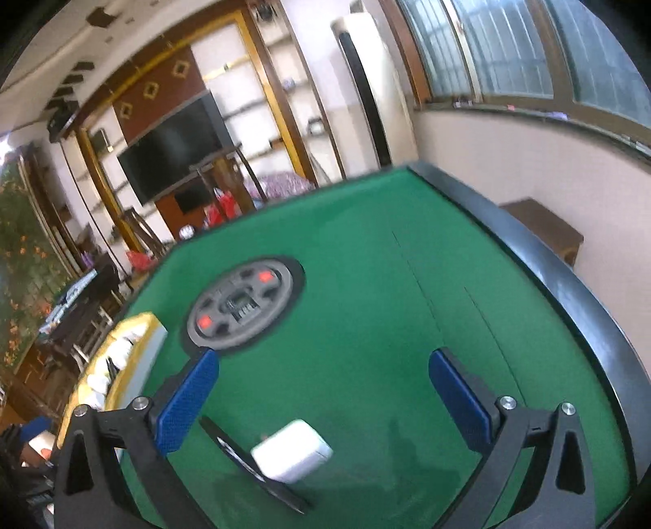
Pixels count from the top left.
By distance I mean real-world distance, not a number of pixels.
Could you work out the distance between pixel column 242, row 149 and pixel column 473, row 275? Reply in plain English.
As the crow flies, pixel column 242, row 149 to pixel column 473, row 275 is 227.8 cm.
For this image, determine the depth of pixel column 186, row 191. Reply in plain English.
Relative to the camera, pixel column 186, row 191 sits at a depth of 212.7 cm.
Distance between pixel column 418, row 123 and pixel column 490, row 124 please
Reply in plain English.
Pixel column 490, row 124 lies at a distance from pixel column 418, row 123 of about 89.5 cm.
Let me know the depth of pixel column 242, row 149. Reply in plain English.
By my estimate, pixel column 242, row 149 is 200.1 cm from the camera.
Which is closer to the camera if you compare pixel column 490, row 124 and pixel column 473, row 275? Reply in plain English.
When pixel column 490, row 124 and pixel column 473, row 275 are compared by distance to the camera, the closer is pixel column 473, row 275.
How distant is pixel column 351, row 226 from pixel column 357, row 181? Reply in plain English.
Pixel column 351, row 226 lies at a distance from pixel column 357, row 181 of about 26.8 cm.
please estimate depth for pixel column 418, row 123
Reply in plain English.
The z-distance from the camera to pixel column 418, row 123 is 166.6 cm.
Is pixel column 351, row 226 less than 34 cm from the camera?
nope
